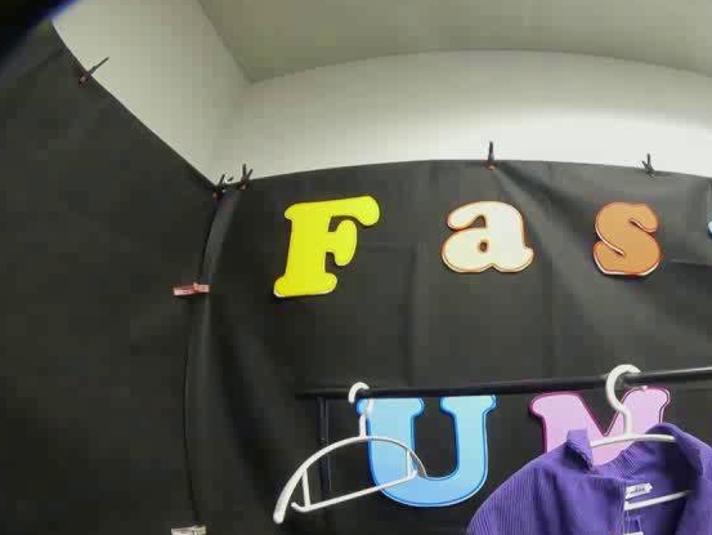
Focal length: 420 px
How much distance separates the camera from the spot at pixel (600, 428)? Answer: ~74.4 cm
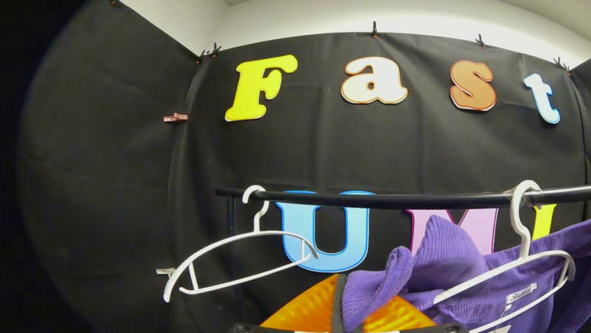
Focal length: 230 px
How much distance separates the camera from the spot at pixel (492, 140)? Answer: ~54.3 cm
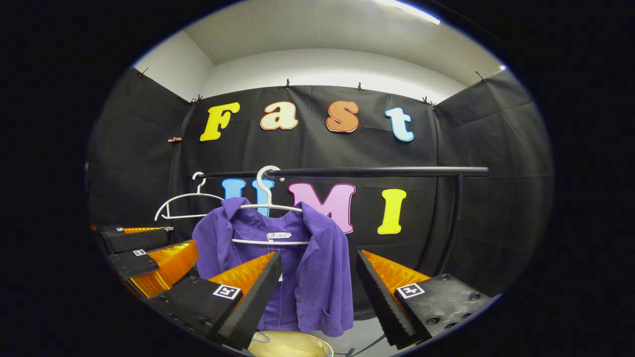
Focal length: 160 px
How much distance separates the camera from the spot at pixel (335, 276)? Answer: ~35.4 cm
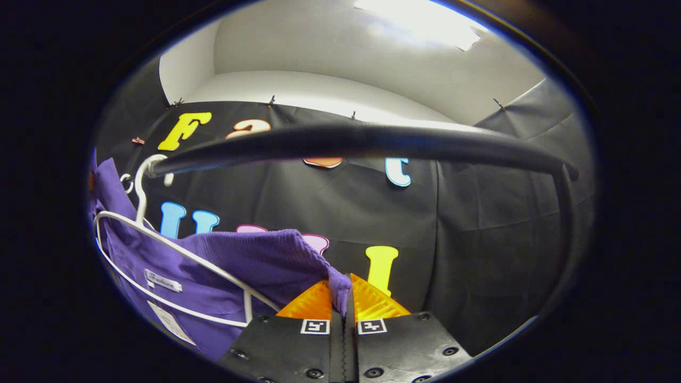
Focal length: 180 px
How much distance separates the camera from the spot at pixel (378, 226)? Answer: ~71.0 cm
